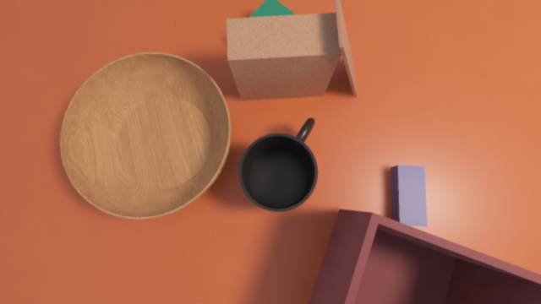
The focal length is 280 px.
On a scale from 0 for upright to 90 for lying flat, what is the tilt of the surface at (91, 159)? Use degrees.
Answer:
37
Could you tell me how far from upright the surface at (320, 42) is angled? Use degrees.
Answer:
90
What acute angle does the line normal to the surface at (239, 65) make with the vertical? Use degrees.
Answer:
90
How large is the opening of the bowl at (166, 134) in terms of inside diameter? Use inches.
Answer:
7.4
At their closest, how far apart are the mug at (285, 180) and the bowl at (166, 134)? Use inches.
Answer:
0.8
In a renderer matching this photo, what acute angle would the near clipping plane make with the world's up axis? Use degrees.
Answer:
80
